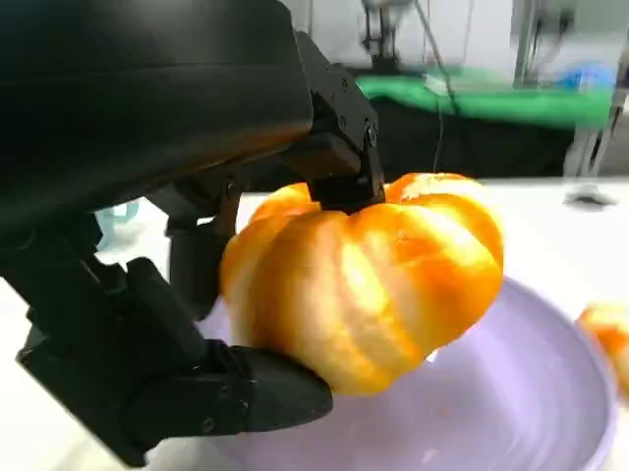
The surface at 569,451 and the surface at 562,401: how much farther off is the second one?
Approximately 1.1 inches

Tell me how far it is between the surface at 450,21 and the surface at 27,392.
Approximately 83.1 inches

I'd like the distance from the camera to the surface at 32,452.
Approximately 6.4 inches

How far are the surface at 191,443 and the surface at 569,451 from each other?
Approximately 6.1 inches

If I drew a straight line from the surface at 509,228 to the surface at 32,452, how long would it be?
Approximately 15.9 inches

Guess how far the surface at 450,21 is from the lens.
Approximately 71.5 inches

